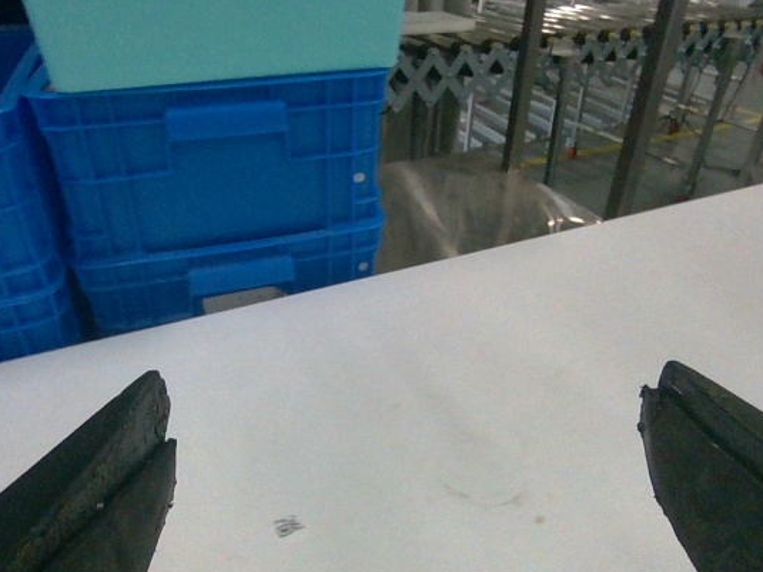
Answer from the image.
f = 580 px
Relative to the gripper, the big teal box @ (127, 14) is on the left.
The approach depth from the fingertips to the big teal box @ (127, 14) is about 15.6in.
